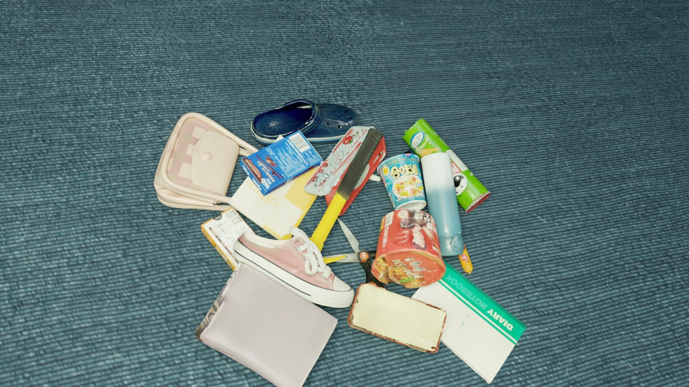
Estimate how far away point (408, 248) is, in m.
0.893
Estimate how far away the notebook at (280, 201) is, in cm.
103.5
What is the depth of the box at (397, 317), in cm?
90.1
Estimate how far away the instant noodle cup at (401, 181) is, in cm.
107.8
